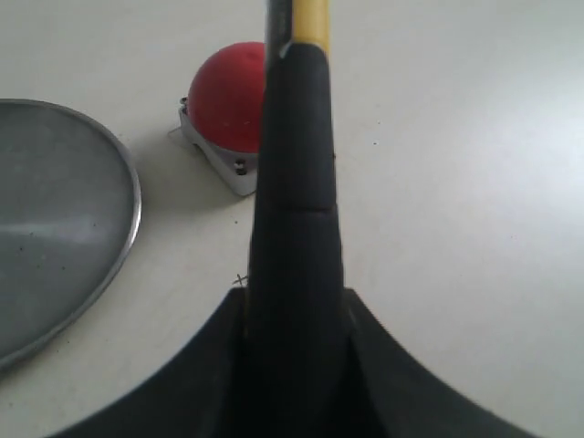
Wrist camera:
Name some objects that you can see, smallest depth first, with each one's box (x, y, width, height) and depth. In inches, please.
1. red dome button: [187, 42, 78, 111]; 11.6 in
2. round gray metal plate: [0, 99, 141, 271]; 12.1 in

